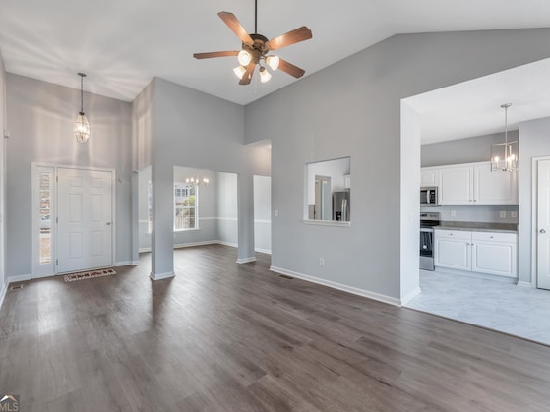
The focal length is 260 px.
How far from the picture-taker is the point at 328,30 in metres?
3.37

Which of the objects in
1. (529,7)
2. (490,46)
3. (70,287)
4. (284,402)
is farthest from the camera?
(70,287)

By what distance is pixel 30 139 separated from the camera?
469 cm

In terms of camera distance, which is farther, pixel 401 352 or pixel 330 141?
pixel 330 141

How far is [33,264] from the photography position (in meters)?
4.73

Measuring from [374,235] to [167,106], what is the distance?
4233 millimetres

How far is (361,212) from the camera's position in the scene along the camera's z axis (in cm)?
387

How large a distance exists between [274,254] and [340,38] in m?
3.81

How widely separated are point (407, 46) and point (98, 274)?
20.8ft

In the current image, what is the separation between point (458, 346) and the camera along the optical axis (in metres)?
2.52

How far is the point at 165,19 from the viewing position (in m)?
3.15

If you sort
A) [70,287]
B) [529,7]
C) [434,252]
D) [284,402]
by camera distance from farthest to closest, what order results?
[434,252]
[70,287]
[529,7]
[284,402]

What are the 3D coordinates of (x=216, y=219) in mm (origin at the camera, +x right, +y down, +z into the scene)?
(-2081, 492, 9268)

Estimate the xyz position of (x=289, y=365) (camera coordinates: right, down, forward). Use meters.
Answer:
(0.12, 1.36, 2.22)

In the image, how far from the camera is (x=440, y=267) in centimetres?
533

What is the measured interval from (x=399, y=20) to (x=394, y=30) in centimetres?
30

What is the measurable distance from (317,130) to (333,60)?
1.07 metres

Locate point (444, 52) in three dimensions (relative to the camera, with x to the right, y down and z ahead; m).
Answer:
(1.99, -1.80, 3.08)

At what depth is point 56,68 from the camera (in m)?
4.29

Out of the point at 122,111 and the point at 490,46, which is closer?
the point at 490,46

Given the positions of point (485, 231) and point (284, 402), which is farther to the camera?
point (485, 231)

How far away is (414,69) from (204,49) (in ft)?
9.50

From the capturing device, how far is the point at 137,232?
5839 mm
